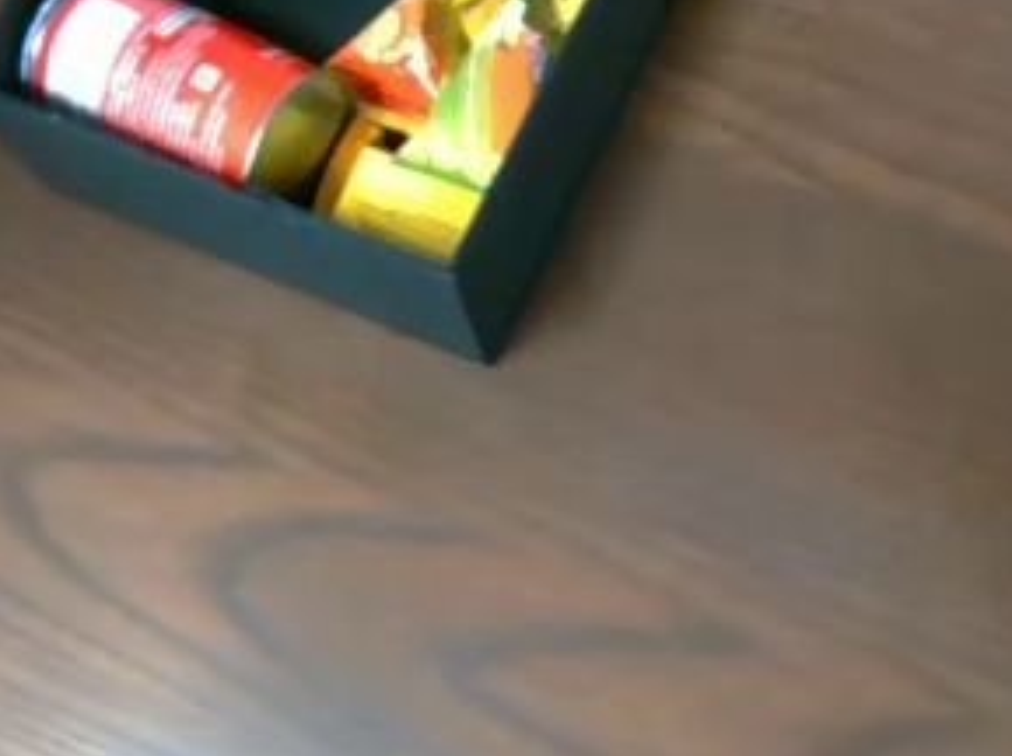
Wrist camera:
> To bring the red can near [131, 57] to the middle of the view, should the viewport pan left or right?
Options: right | left
left
> If only the left half of the picture were kept, would the red can near [131, 57] be cropped out?
Options: yes | no
no
